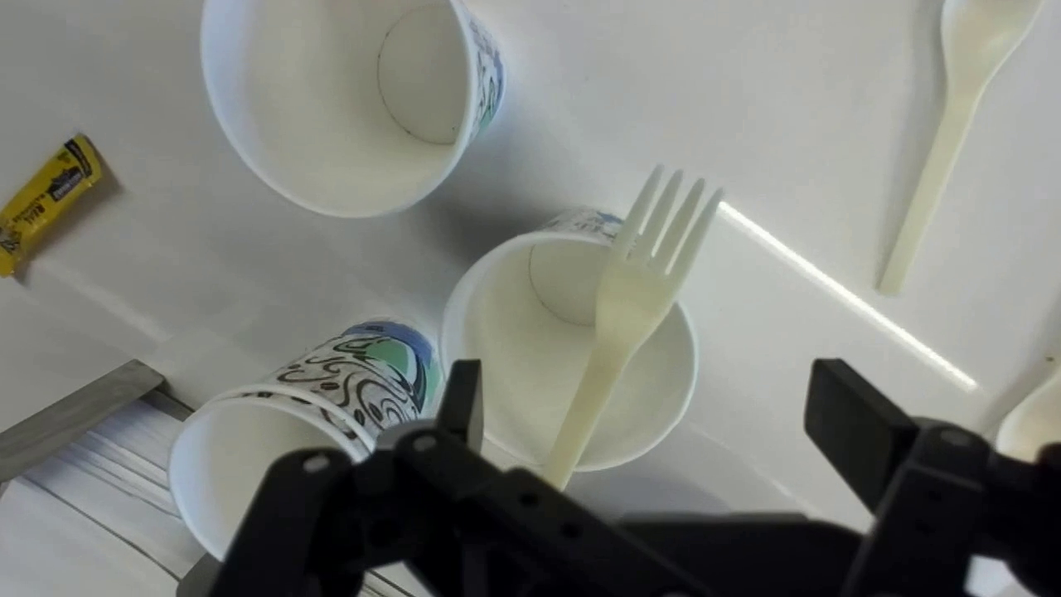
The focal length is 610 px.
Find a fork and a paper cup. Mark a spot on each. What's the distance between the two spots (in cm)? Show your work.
Fork: at (653, 251), depth ~ 18.4 cm
Paper cup: at (359, 388), depth ~ 24.9 cm
Offset in the image plane ~ 11.9 cm
Depth offset = 24.9 - 18.4 = 6.5 cm
Distance = sqrt(offset in the image plane**2 + depth offset**2) = sqrt(11.9**2 + 6.5**2) = 13.6 cm
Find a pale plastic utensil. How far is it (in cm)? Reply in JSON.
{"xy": [985, 26], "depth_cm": 24.9}
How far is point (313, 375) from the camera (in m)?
0.243
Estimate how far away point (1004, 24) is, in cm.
24.7
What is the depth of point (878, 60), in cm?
26.0
